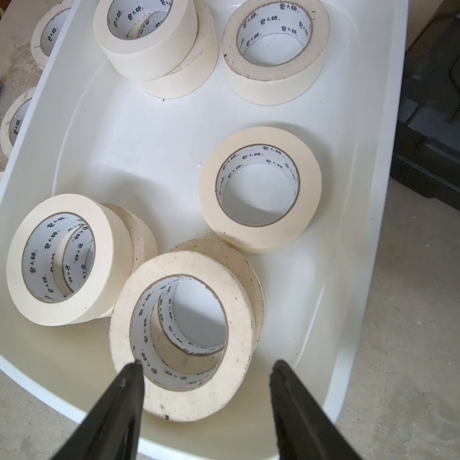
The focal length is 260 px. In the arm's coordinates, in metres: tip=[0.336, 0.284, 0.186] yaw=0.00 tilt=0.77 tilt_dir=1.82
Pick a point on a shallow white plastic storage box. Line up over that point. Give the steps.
Shallow white plastic storage box: pixel (148, 150)
Spot straight below the gripper: (235, 343)
Offset right in the picture ≈ -0.114 m
Offset up in the picture ≈ 0.204 m
Picture right, in the arm's axes = (cos(yaw), sin(yaw)) = (cos(0.00), sin(0.00)) = (1.000, 0.000)
Picture up, in the arm's axes = (-sin(yaw), cos(yaw)) = (0.000, 1.000)
Move = offset right × picture right + offset up × picture up = -0.114 × (1.000, 0.000) + 0.204 × (0.000, 1.000) = (-0.114, 0.204) m
New position = tip + move = (0.336, 0.284) + (-0.114, 0.204) = (0.222, 0.488) m
Length of the move = √((-0.114)² + 0.204²) = 0.234 m
Lined up to begin with (within 0.02 m)? 0.234 ≥ 0.02, so no
